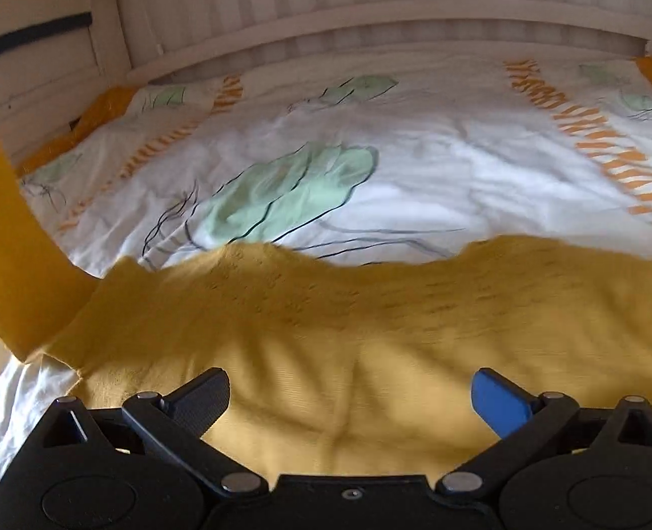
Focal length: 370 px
[INFO] mustard-yellow knitted sweater (x, y): x=399, y=337
[INFO] lens-to-point at x=499, y=320 distance: 19.4 cm
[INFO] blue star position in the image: Not found
[INFO] the white duvet @ x=425, y=156 camera depth: 41.6 cm
